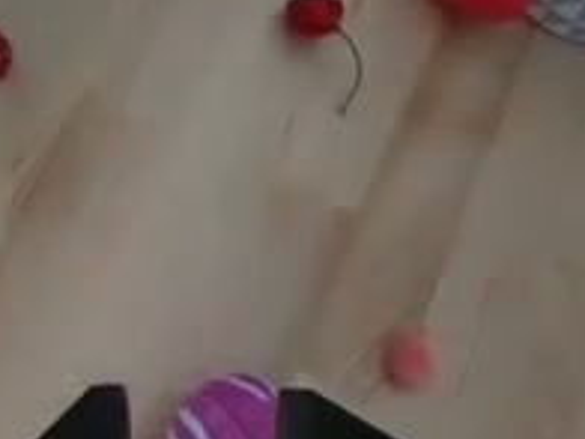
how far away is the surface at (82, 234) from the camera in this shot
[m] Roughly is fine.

~0.40 metres

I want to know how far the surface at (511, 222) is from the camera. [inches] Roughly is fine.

~20 inches

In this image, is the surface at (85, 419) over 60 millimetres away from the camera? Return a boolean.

true

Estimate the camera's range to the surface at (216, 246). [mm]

~426 millimetres

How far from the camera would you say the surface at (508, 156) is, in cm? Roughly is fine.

~52 centimetres

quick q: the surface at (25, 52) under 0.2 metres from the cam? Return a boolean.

false

